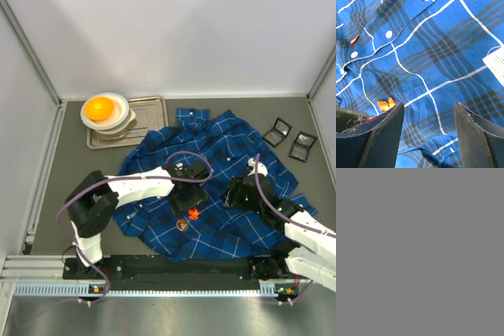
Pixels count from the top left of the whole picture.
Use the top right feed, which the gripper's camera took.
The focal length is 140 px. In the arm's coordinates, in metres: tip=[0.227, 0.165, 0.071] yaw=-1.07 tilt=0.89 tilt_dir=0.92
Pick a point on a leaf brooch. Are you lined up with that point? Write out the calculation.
Leaf brooch: pixel (387, 103)
Going straight down, the gripper lands at: (446, 96)
Offset right in the picture ≈ -0.111 m
Offset up in the picture ≈ -0.022 m
Picture right, in the arm's axes = (cos(yaw), sin(yaw)) = (cos(-1.07), sin(-1.07)) = (0.480, -0.877)
Picture up, in the arm's axes = (-sin(yaw), cos(yaw)) = (0.877, 0.480)
Move = offset right × picture right + offset up × picture up = -0.111 × (0.480, -0.877) + (-0.022) × (0.877, 0.480) = (-0.073, 0.087) m
Target = tip + move = (0.227, 0.165) + (-0.073, 0.087) = (0.154, 0.252) m
Length of the move = √((-0.073)² + 0.087²) = 0.114 m
Lined up (within 0.02 m)? 0.114 ≥ 0.02, so no
